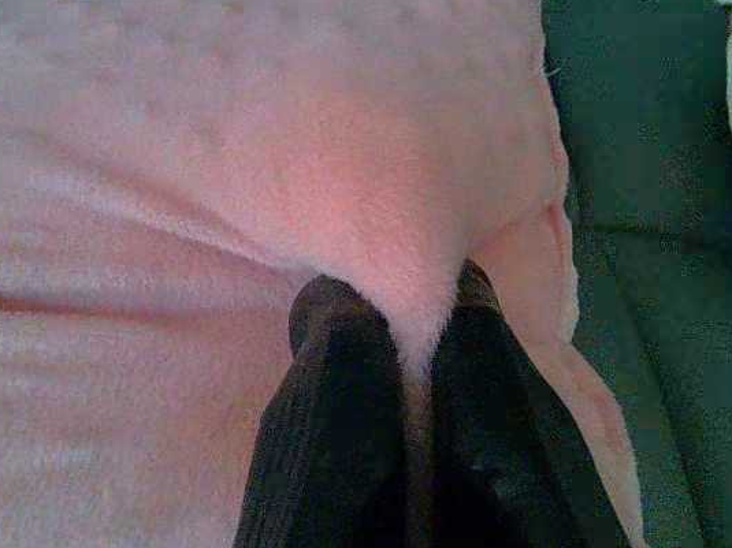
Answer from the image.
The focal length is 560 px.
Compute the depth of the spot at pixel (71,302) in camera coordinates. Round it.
Somewhere near 10 centimetres.

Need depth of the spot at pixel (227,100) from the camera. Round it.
Estimated at 11 centimetres.

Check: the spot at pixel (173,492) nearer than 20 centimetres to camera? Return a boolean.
True

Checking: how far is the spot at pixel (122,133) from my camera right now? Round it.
I'd say 11 centimetres.

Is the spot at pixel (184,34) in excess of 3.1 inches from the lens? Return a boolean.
True

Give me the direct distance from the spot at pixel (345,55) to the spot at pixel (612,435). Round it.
Best guess: 9 centimetres.

